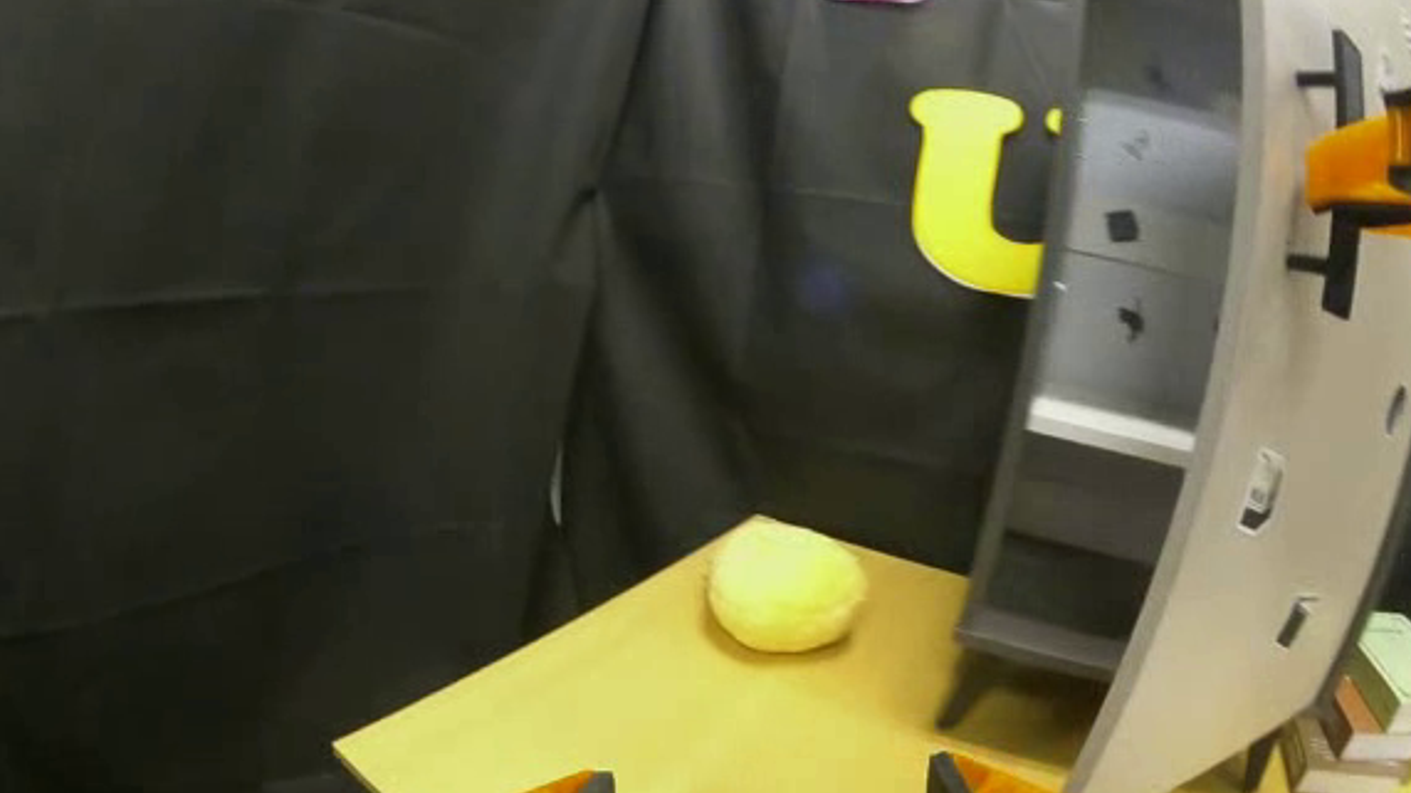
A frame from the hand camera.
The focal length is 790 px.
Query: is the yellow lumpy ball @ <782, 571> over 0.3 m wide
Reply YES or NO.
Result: NO
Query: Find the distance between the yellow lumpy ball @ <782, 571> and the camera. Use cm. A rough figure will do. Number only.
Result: 80
